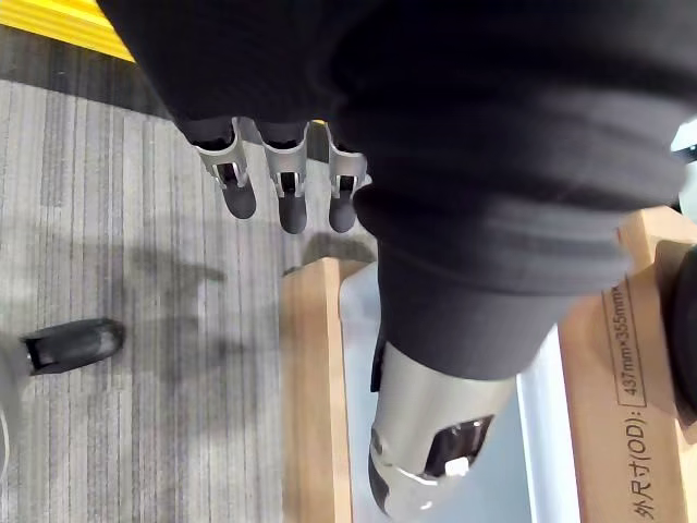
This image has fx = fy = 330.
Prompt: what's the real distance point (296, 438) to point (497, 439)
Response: 17.0 in

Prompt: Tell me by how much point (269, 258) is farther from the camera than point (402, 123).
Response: 24.2 in

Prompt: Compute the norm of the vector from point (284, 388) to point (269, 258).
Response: 10.1 in

